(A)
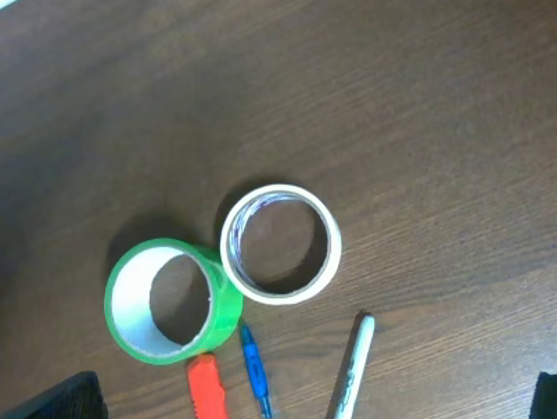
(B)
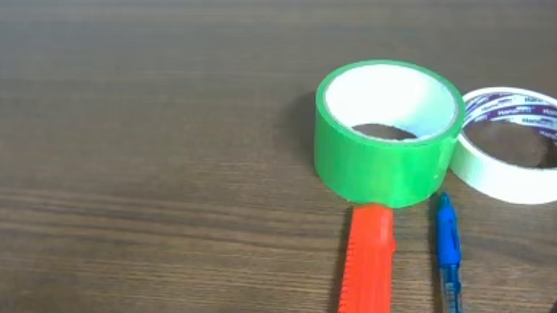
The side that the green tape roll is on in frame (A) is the left.
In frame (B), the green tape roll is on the right.
